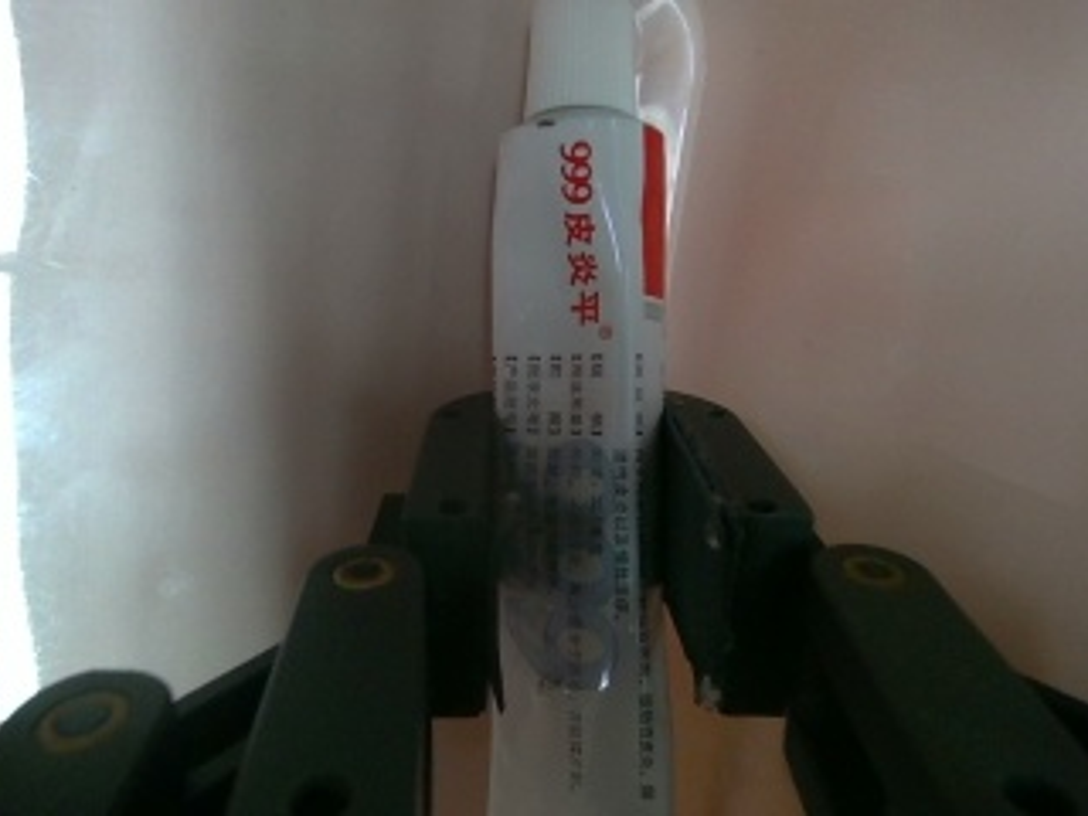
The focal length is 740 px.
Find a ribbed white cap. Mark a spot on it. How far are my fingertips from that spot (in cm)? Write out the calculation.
Where the fingertips would meet: pixel (570, 457), depth ≈ 11.4 cm
Ribbed white cap: pixel (579, 49), depth ≈ 8.9 cm
Ahead = object depth - fingertip depth = 8.9 - 11.4 = -2.5 cm
Right of the fingertips ≈ -0.1 cm
Down from the fingertips ≈ -5.1 cm
Straight-line distance = sqrt(ahead^2 + right^2 + down^2) = sqrt((-2.5)^2 + (-0.1)^2 + (-5.1)^2) = 5.7 cm
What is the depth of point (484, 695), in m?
0.078
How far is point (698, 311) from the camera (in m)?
0.135
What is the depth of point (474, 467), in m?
0.083
